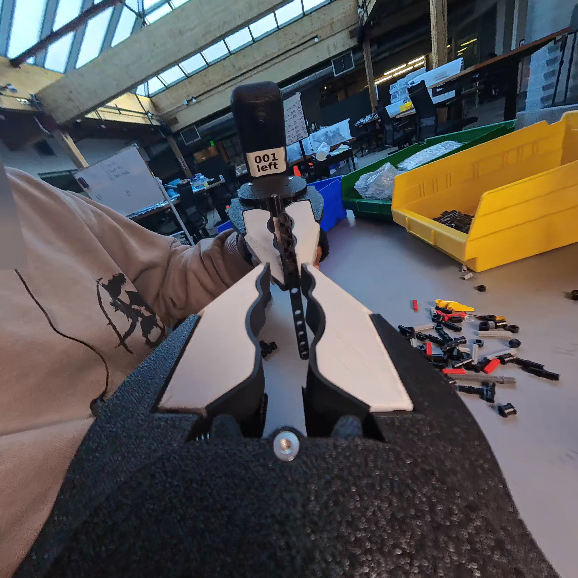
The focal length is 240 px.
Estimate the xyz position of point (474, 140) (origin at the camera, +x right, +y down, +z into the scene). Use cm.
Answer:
(34.3, -27.4, 44.9)

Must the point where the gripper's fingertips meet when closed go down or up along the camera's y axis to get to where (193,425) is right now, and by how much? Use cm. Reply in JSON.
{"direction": "down", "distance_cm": 4.8}

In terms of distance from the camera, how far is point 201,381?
69 millimetres

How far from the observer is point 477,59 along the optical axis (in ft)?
15.893

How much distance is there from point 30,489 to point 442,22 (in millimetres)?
6278

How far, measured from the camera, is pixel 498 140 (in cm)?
40.0

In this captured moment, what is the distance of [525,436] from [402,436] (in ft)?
0.562

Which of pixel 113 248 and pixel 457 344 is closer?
pixel 457 344

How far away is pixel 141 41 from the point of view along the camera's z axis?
399.6 cm

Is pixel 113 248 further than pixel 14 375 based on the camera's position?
Yes

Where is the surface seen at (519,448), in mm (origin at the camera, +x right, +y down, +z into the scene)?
(145, 100, 153)

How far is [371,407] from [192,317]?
6.9 centimetres

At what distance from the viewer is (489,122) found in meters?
3.561

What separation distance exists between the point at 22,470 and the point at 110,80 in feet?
20.514

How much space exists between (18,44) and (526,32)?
838.8 cm

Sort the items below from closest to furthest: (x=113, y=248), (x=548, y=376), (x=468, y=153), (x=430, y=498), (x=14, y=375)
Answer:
1. (x=430, y=498)
2. (x=548, y=376)
3. (x=14, y=375)
4. (x=113, y=248)
5. (x=468, y=153)

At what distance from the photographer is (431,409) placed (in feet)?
0.205

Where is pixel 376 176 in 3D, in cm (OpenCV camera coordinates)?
(17.3, -22.3, 48.1)

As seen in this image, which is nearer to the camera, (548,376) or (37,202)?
(548,376)

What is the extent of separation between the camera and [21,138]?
4571 millimetres

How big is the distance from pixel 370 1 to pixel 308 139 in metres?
5.001

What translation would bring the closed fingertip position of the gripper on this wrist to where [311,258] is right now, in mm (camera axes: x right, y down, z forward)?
(17, -8, 31)

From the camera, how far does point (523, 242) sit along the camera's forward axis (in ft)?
0.910

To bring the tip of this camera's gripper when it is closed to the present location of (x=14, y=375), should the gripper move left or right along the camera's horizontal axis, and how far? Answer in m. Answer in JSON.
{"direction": "left", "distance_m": 0.224}

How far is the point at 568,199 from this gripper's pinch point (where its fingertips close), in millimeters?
315

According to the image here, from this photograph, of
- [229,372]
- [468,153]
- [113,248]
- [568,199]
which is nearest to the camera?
[229,372]

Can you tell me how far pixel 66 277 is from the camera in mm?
273
